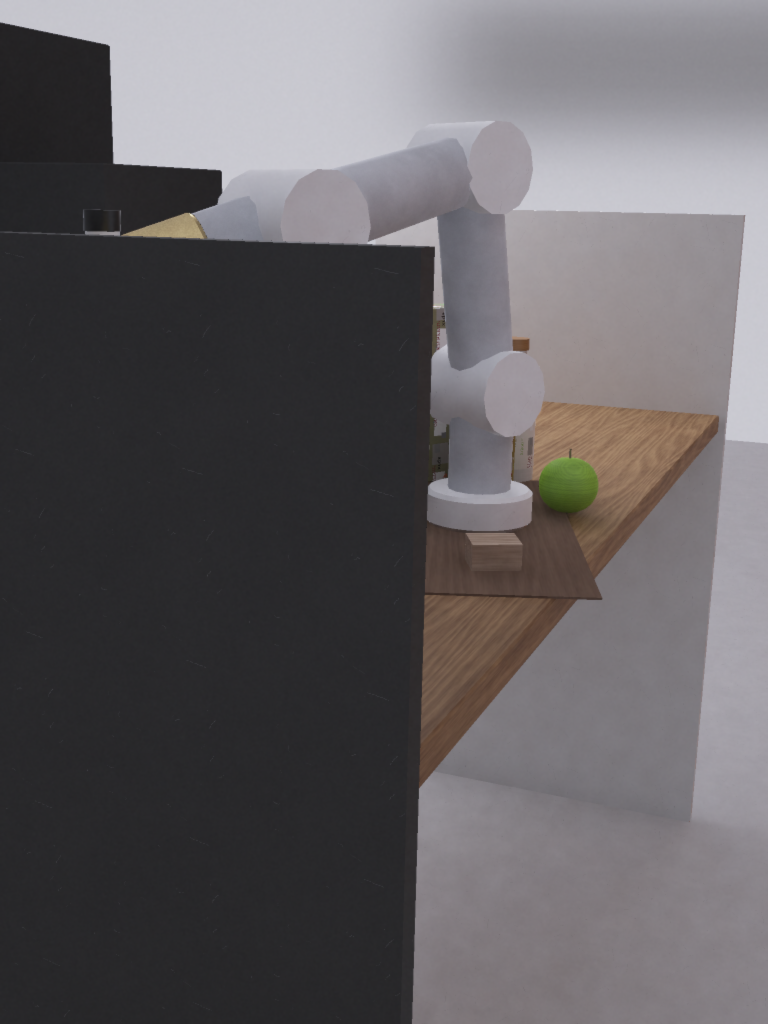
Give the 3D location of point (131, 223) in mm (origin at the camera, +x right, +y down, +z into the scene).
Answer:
(-615, -703, 3000)

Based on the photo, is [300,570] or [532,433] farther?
[532,433]

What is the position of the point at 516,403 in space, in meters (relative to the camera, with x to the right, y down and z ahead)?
(0.128, -0.105, 1.186)

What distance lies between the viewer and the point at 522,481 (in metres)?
1.429

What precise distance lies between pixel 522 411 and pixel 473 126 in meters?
0.269

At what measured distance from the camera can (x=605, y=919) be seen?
5.909 ft

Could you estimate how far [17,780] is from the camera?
79.6cm

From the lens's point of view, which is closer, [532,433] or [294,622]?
[294,622]

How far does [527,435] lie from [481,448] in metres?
0.231

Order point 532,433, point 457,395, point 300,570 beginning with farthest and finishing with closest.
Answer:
point 532,433 > point 457,395 > point 300,570

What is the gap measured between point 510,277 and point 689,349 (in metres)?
0.310

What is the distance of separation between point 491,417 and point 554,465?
0.440ft

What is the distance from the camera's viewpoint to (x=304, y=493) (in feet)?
2.196

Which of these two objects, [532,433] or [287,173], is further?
[532,433]

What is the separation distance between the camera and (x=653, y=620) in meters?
2.036

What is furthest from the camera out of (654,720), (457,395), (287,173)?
(654,720)

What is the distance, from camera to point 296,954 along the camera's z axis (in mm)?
741

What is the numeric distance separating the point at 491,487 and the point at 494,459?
0.092 ft

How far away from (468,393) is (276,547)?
20.70 inches

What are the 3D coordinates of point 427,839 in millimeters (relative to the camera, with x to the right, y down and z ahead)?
(71, 536, 2016)

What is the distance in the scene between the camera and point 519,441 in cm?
141.5

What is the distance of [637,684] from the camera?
2071mm

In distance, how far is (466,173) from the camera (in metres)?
1.084
